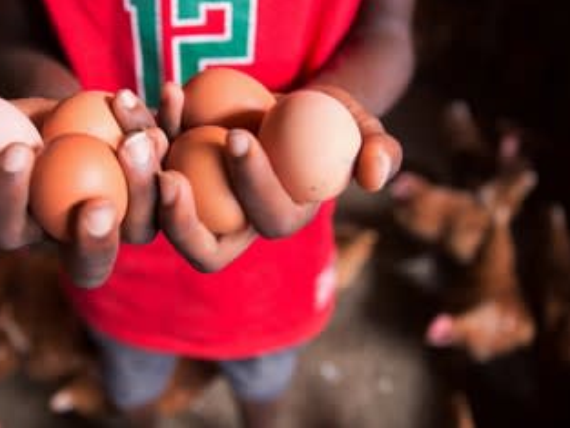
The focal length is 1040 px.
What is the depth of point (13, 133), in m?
0.874
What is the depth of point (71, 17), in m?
1.082
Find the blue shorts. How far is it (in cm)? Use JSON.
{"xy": [157, 370], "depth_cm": 140.3}
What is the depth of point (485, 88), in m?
2.345
